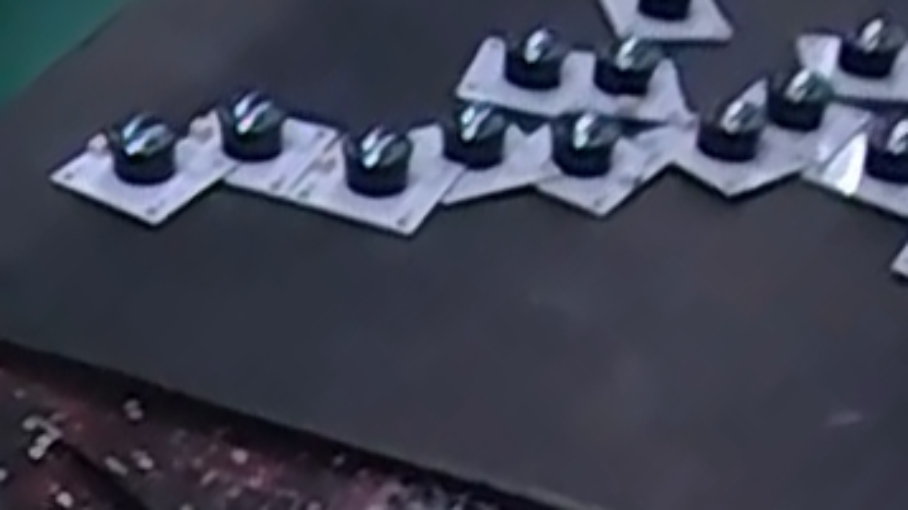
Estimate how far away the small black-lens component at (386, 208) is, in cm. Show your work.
Edges: (288, 199), (458, 169)
Real span ≈ 5.5 cm
Span in the image = √((458 − 288)² + (199 − 169)²) = 173 px
Focal length ≈ 1710 px
Depth = focal length × real span ÷ span in the image = 1710 × 5.5 ÷ 173 = 54.4 cm
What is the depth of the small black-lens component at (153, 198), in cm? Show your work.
Edges: (53, 185), (227, 157)
Real span ≈ 5.6 cm
Span in the image = √((227 − 53)² + (185 − 157)²) = 176 px
Depth = focal length × real span ÷ span in the image = 1710 × 5.6 ÷ 176 = 54.4 cm
